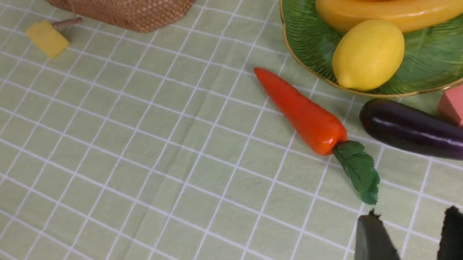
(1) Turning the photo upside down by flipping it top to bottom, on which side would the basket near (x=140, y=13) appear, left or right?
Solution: Left
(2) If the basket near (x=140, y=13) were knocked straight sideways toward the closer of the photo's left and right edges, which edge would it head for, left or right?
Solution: Left
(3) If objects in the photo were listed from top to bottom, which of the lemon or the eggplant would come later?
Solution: The eggplant
